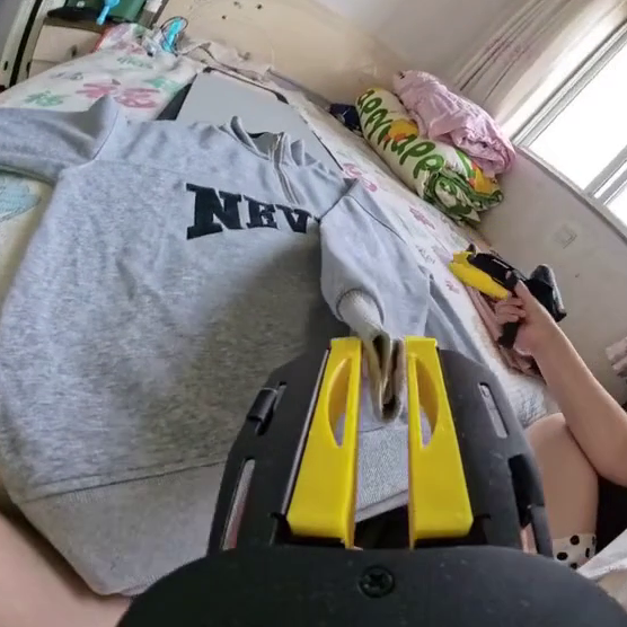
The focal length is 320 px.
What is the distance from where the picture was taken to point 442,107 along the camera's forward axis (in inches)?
63.50

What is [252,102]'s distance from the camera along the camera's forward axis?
1266 millimetres

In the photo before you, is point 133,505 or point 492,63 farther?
point 492,63

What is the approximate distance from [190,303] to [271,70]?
8.467 ft

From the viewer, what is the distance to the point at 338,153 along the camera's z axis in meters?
1.320

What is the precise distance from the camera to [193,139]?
658 mm

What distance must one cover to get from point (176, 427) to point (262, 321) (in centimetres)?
17.4

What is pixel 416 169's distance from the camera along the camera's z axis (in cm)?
165.8

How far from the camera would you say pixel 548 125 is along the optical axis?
5.870 feet

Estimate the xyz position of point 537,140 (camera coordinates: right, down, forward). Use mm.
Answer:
(1688, -1438, 1883)

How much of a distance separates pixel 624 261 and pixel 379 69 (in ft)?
7.925

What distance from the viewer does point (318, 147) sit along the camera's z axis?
115.0 cm

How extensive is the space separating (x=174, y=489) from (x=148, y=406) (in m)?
0.077

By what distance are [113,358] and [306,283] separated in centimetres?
29.6

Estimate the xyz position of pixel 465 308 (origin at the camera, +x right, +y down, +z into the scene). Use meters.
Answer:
(0.425, -0.018, 0.823)

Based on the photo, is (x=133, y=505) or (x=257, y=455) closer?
(x=257, y=455)

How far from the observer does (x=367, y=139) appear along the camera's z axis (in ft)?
6.897

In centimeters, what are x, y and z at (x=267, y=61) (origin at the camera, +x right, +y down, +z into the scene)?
(-45.9, -194.7, 205.8)

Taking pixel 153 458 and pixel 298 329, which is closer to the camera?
pixel 153 458

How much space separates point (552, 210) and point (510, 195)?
340 mm

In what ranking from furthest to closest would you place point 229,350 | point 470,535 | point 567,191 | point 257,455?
1. point 567,191
2. point 229,350
3. point 257,455
4. point 470,535

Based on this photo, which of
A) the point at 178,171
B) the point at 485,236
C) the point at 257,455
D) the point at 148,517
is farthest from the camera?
the point at 485,236

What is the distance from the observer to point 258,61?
73.41 inches
